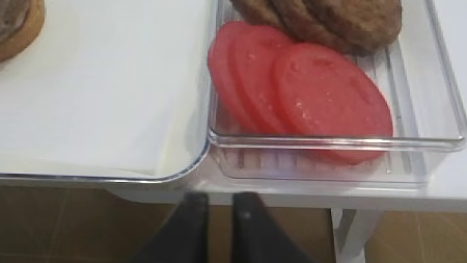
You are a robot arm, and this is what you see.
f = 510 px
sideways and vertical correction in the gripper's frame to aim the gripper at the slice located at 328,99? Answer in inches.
Move the gripper 3 inches to the right and 1 inch down.
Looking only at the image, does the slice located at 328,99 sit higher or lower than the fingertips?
In the image, the slice located at 328,99 appears higher than the fingertips.
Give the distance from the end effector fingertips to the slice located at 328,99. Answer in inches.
Distance is 8 inches.
